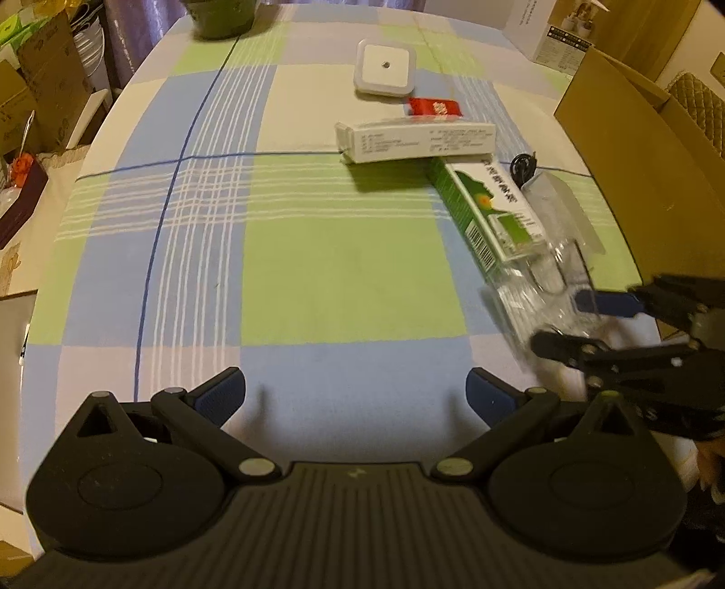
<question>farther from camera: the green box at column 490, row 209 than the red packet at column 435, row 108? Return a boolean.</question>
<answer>false</answer>
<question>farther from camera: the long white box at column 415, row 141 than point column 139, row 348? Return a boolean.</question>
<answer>true</answer>
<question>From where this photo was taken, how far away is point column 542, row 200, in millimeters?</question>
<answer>About 287 mm.</answer>
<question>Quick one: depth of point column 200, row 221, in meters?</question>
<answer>Depth: 0.235 m.</answer>
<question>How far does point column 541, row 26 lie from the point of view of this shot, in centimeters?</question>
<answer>Estimated at 39.4 cm.</answer>
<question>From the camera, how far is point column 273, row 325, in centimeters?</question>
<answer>Close to 20.7 cm.</answer>
